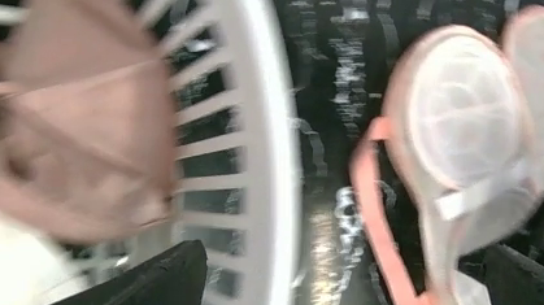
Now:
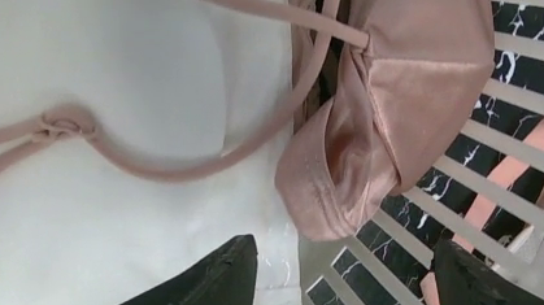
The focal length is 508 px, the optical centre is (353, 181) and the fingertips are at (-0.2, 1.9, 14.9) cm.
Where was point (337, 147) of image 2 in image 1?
[25, 161]
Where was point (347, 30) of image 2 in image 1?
out of view
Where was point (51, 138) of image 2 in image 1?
out of view
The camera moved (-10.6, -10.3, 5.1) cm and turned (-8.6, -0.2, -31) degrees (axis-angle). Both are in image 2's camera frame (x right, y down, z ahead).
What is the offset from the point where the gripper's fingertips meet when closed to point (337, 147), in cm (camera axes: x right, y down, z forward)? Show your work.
Same point in image 1: (25, 161)
Lens distortion: small
Without the rotation = (25, 161) rotated by (8.6, 0.2, 31) degrees = (93, -87)
Shift in x = 93 − 337 = -244 px
Pixels from centre = 93 − 353 = -260 px
Depth = (focal length × move right − pixels from centre × move ahead) ÷ shift = (508 × (-10.6) − (-260) × 5.1) ÷ (-244) = (-5384.8 − (-1326)) ÷ (-244) = -4058.8 ÷ (-244) = 16.6 cm
Right of the camera = (x − centre x) × depth ÷ focal length = (337 − 353) × 16.6 ÷ 508 = -0.5 cm
Down from the camera = (y − centre y) × depth ÷ focal length = (147 − 181) × 16.6 ÷ 508 = -1.1 cm
Offset = (right, down, depth) − fingertips = (-0.5, -1.1, 16.6) − (-0.2, 1.9, 14.9) = (-0.3, -3.0, 1.7) cm
Between the fingers? no
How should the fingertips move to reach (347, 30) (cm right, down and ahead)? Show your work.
Same point in image 1: out of view, so can't triangulate
Depth ≈ 15.4 cm
Right of the camera = (x − centre x) × depth ÷ focal length = (347 − 353) × 15.4 ÷ 508 = -0.2 cm
Down from the camera = (y − centre y) × depth ÷ focal length = (30 − 181) × 15.4 ÷ 508 = -4.6 cm
Offset = (right, down, depth) − fingertips = (-0.2, -4.6, 15.4) − (-0.2, 1.9, 14.9) = (0.0, -6.5, 0.5) cm
Between the fingers? no
